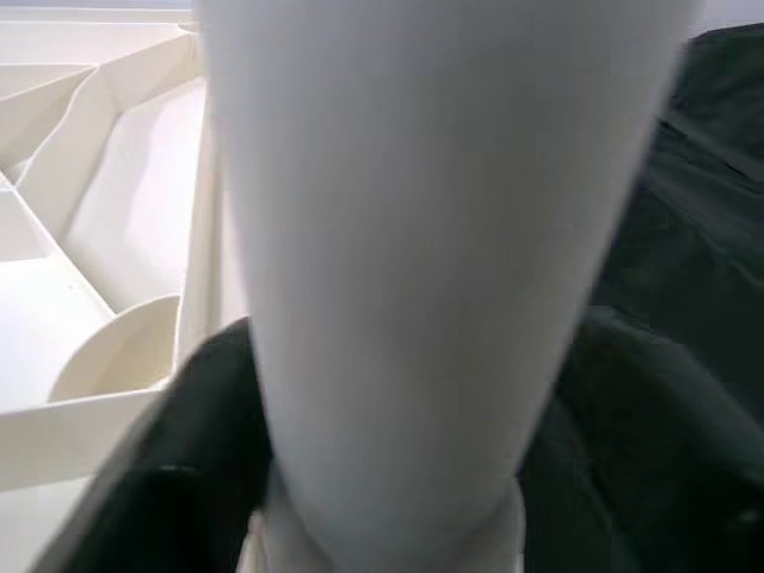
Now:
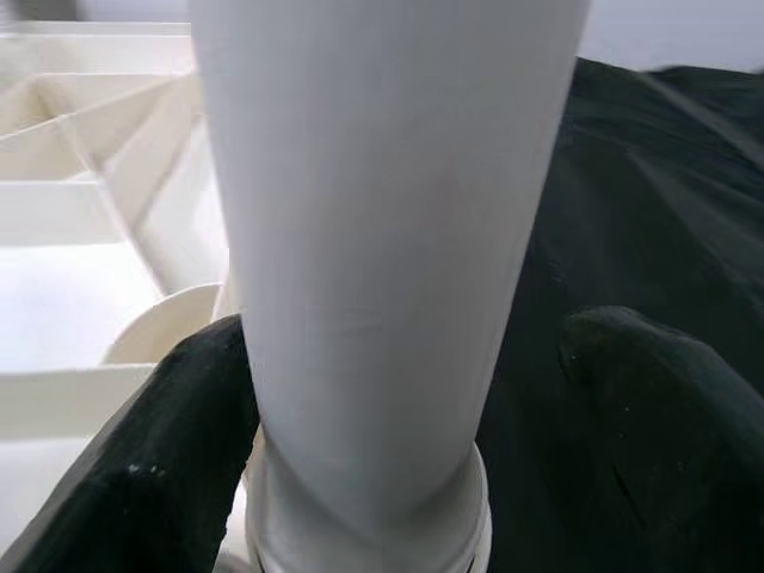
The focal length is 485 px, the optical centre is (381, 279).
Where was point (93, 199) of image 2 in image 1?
[5, 209]
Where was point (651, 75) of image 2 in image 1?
hidden
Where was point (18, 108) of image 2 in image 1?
out of view
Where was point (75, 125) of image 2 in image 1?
out of view
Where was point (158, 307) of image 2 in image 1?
[110, 328]
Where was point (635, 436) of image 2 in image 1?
on the gripper
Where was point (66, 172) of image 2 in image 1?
out of view
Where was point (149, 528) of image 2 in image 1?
on the gripper
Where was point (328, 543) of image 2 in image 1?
out of view
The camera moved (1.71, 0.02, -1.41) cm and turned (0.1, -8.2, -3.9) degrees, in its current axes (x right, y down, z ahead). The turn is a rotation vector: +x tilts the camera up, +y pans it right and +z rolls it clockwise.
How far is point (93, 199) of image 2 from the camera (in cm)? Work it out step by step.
In image 1: (5, 209)
Lens distortion: small
Corrected for the turn = (5, 209) rotated by (-0.1, 8.2, 3.9) degrees = (111, 195)
Shift in x = 111 - 93 = 18 px
Pixels from centre = 111 - 381 = -270 px
Depth = (focal length × move right - pixels from centre × move ahead) / shift = (485 × 1.71 - (-270) × (-1.41)) / 18 = (829.35 - 380.7) / 18 = 448.65 / 18 = 24.9 cm
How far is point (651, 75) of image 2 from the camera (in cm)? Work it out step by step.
In image 1: hidden, so can't triangulate
Estimated depth ≈ 39.5 cm
